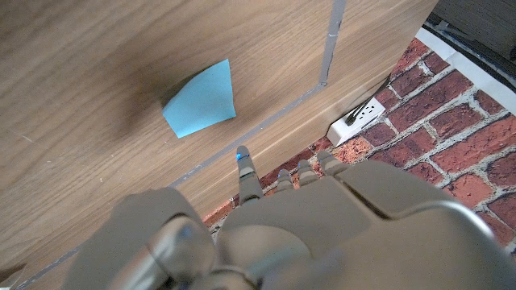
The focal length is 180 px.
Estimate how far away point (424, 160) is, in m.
0.511
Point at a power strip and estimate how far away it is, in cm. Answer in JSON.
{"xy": [341, 132], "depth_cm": 50.6}
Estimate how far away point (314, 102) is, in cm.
35.6
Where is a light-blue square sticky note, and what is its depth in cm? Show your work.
Location: (199, 107)
Opposite edges: (163, 114), (231, 87)
Apparent size = √((231 − 163)² + (114 − 87)²) = 73 px
Actual size ≈ 7.8 cm
Depth = focal length × actual size / apparent size = 180 × 7.8 / 73 = 19.2 cm
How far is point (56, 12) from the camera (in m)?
0.099
